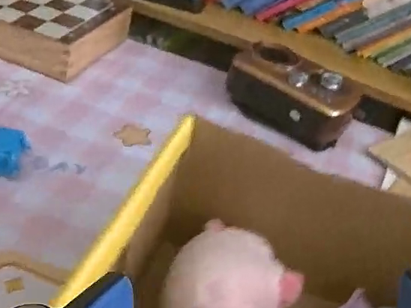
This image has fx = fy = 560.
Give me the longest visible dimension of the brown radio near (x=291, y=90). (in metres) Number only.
0.137
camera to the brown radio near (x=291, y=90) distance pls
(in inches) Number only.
22.4
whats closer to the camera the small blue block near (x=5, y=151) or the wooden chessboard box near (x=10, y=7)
small blue block
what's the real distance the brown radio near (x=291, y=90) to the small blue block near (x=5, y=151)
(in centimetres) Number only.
28.6
